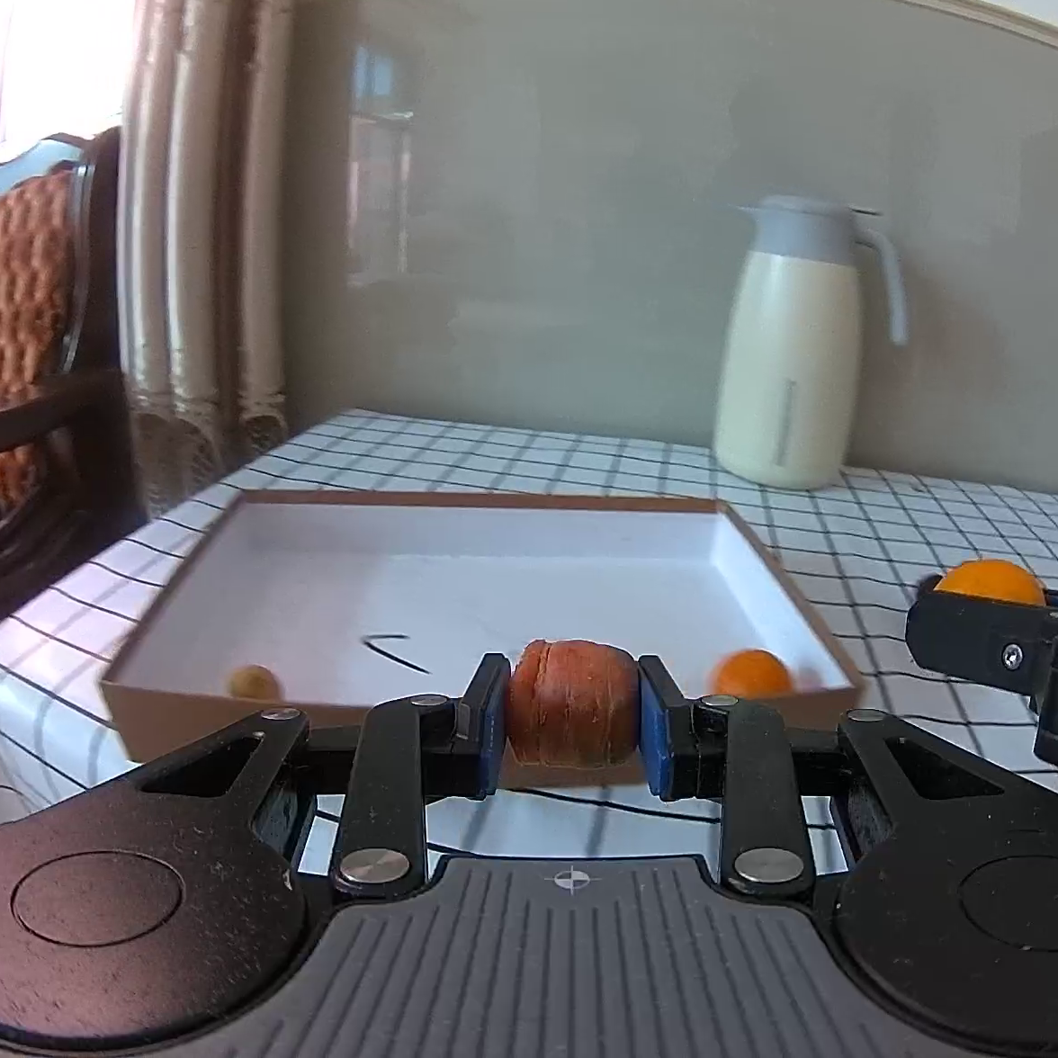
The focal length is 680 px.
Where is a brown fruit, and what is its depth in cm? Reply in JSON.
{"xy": [575, 690], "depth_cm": 12.9}
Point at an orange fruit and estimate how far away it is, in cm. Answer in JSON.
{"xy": [745, 674], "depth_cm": 29.2}
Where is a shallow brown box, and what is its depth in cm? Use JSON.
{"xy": [365, 601], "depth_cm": 38.2}
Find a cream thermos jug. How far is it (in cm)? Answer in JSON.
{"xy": [795, 325], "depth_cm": 55.9}
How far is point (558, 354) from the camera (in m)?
0.727
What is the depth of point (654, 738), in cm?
11.1
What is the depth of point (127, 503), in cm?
73.7
